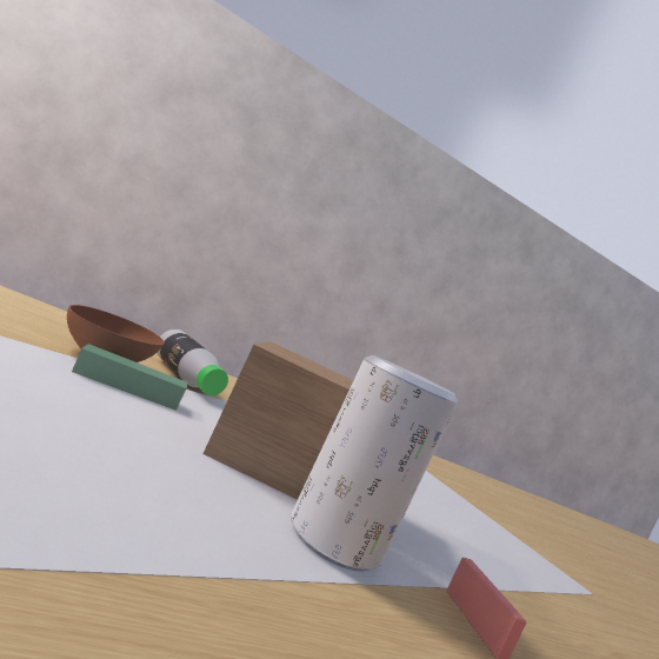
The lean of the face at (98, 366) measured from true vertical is 0 degrees.
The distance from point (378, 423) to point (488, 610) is 5.1 inches.
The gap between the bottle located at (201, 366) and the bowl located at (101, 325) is 1.1 inches.
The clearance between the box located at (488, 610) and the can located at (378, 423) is 2.0 inches.
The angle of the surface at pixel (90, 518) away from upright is 90 degrees.
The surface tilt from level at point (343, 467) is 90 degrees.
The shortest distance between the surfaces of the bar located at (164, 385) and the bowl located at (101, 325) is 0.4 inches.
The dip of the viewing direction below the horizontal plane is 1 degree.
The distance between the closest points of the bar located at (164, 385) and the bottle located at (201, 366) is 1.6 inches.
